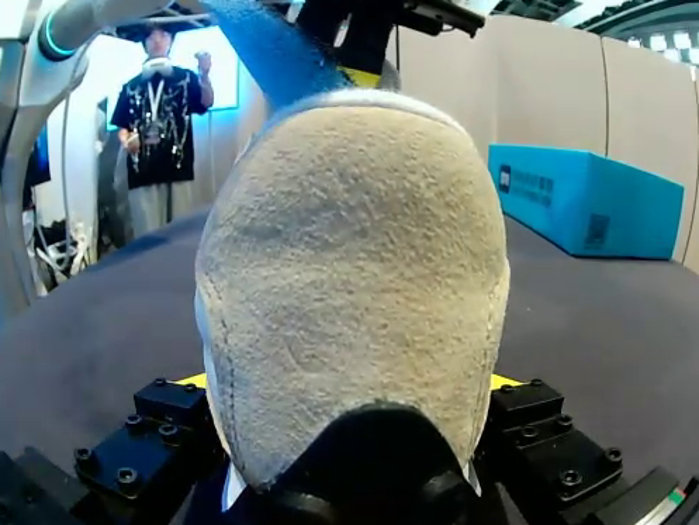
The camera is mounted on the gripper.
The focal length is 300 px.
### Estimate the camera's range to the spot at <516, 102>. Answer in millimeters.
1407 millimeters from the camera.

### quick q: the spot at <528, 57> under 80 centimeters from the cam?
no

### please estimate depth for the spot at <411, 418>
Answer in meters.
Roughly 0.051 meters.

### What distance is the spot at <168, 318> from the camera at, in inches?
About 7.7 inches.

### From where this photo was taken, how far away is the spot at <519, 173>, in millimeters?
The spot at <519, 173> sits about 461 millimeters away.

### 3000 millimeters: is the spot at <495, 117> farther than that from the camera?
no

